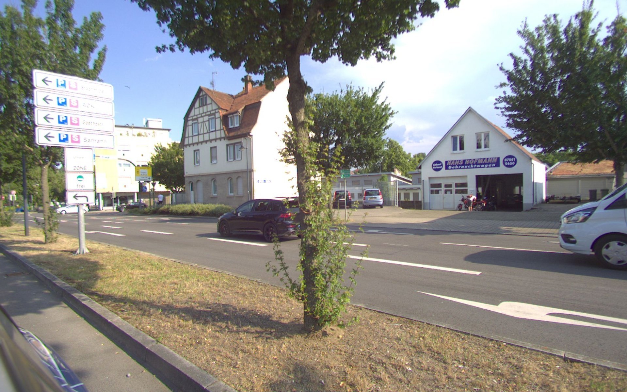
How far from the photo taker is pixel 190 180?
33692mm

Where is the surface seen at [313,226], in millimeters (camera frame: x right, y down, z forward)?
(152, 975, 10187)

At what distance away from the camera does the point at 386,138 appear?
1882 centimetres

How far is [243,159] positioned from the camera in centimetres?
2809

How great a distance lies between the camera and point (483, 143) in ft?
83.4

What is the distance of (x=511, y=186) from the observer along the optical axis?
33424 millimetres

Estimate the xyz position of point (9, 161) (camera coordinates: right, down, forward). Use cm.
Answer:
(-1600, -172, 1744)

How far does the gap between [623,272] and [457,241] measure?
14.3 ft

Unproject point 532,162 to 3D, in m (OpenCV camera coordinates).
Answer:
(15.98, -2.27, 23.29)

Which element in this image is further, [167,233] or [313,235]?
[167,233]

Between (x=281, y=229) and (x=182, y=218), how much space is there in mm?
19982

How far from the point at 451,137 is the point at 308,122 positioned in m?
27.0

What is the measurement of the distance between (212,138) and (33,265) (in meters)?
25.0

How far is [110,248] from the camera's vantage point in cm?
927

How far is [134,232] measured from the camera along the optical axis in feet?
52.6

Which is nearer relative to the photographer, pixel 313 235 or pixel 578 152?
pixel 313 235

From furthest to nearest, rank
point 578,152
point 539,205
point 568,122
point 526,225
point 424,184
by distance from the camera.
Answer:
point 424,184 > point 539,205 > point 526,225 > point 578,152 > point 568,122

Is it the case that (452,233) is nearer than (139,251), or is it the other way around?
(139,251)

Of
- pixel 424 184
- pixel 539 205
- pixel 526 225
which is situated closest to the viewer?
pixel 526 225

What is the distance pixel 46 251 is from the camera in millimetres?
8962

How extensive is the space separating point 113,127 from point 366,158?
11996 millimetres

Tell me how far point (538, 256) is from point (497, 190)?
27.4 meters

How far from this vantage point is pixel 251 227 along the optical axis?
1139 centimetres
